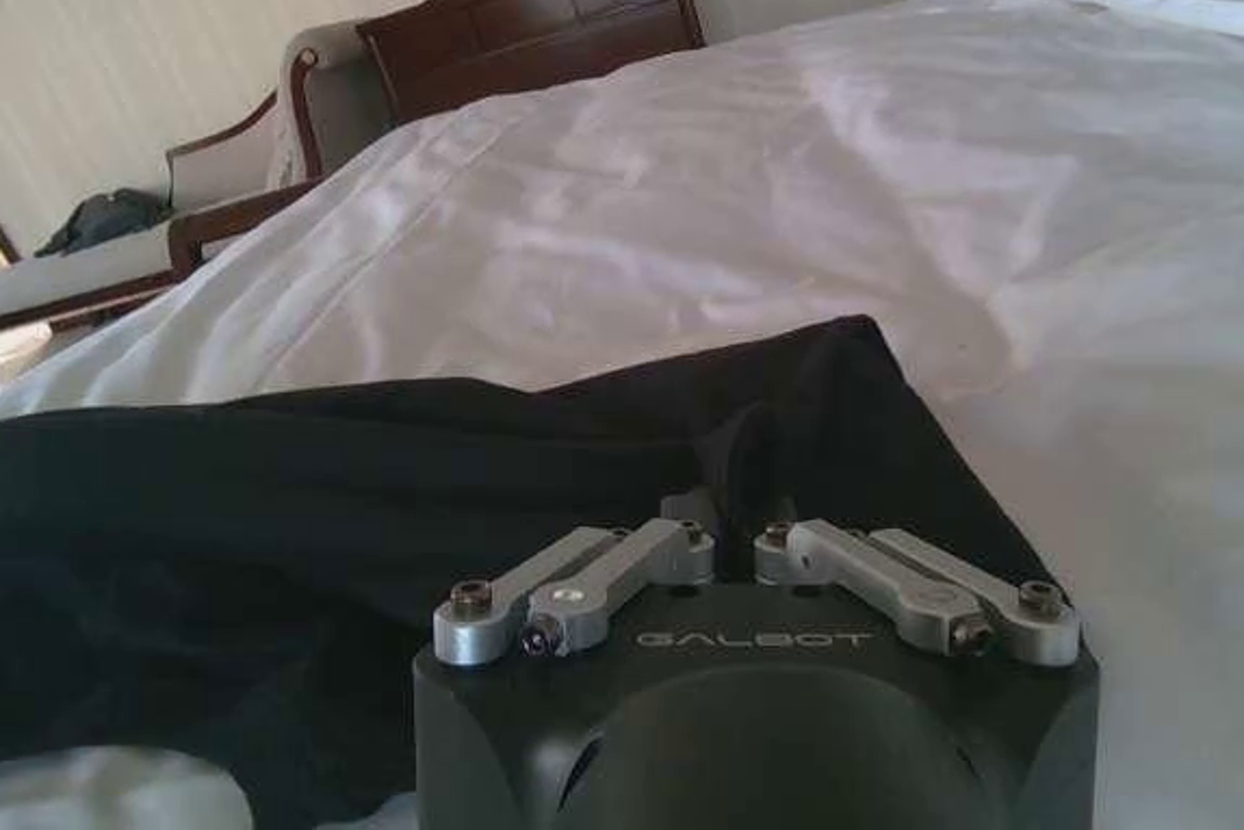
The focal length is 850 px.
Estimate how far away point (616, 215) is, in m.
0.62
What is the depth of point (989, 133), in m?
0.56
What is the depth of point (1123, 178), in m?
0.45
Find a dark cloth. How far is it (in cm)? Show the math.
Pixel: (118, 213)
Opposite edges: (52, 234), (161, 199)
Apparent size = √((161 - 52)² + (234 - 199)²) = 114 px
True size ≈ 44.9 cm
Distance = focal length · true size / apparent size = 850 · 44.9 / 114 = 334.8 cm
